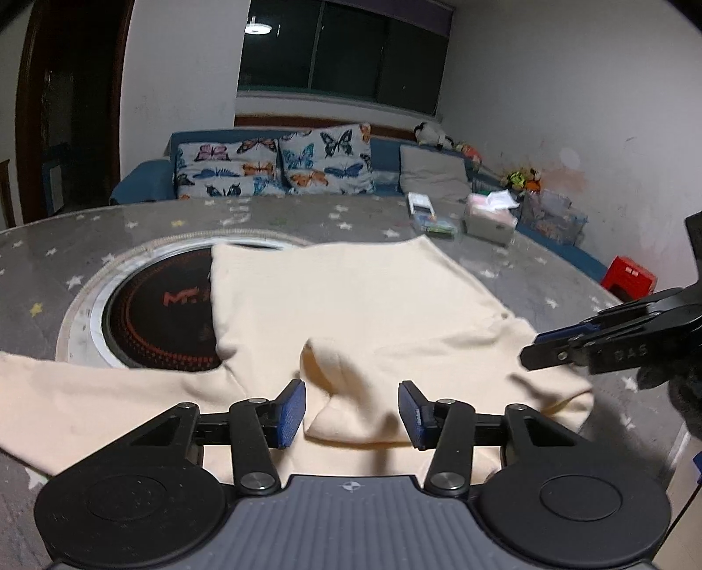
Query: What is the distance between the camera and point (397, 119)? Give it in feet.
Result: about 8.5 ft
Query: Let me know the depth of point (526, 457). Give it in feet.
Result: about 0.2 ft
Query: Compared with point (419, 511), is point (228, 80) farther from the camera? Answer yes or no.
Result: yes
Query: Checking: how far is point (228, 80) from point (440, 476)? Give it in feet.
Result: about 7.4 ft
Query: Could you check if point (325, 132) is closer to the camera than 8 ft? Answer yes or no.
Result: yes
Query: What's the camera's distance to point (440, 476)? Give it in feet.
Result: about 0.2 ft
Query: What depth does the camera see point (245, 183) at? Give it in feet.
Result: about 5.3 ft
